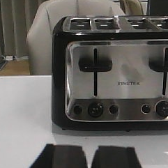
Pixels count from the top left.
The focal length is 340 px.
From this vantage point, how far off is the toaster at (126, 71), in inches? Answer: 22.1 inches
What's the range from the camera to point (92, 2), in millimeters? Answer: 1654 millimeters
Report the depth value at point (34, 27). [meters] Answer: 1.483 meters
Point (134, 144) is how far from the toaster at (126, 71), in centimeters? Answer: 12.1 centimeters
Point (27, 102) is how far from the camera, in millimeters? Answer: 747 millimeters
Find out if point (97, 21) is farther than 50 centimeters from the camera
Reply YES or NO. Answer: YES
